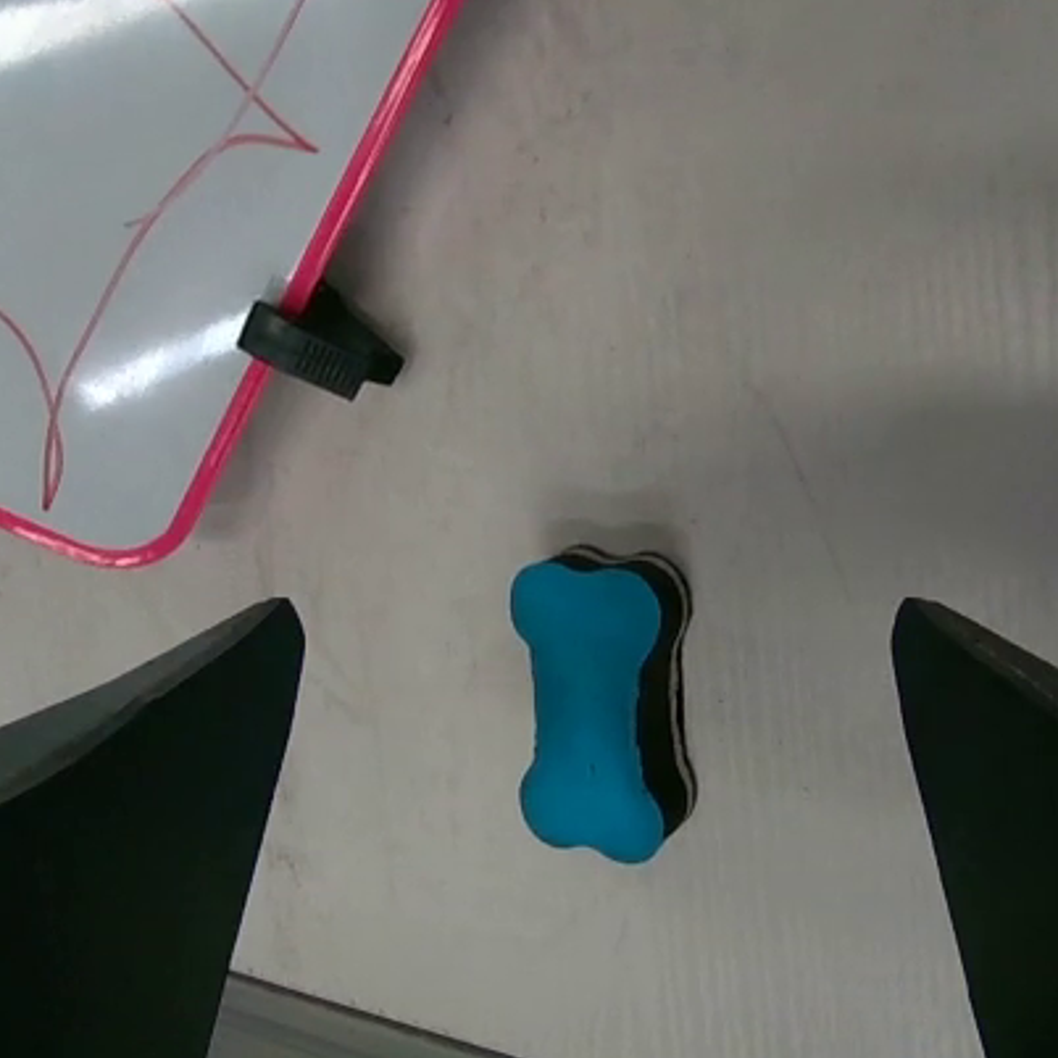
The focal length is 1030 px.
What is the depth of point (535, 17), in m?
0.24
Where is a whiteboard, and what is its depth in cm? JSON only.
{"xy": [77, 96], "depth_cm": 22.5}
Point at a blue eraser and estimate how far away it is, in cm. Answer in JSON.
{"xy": [596, 617], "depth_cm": 23.4}
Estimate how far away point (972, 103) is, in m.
0.20
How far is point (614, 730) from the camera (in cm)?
23.7
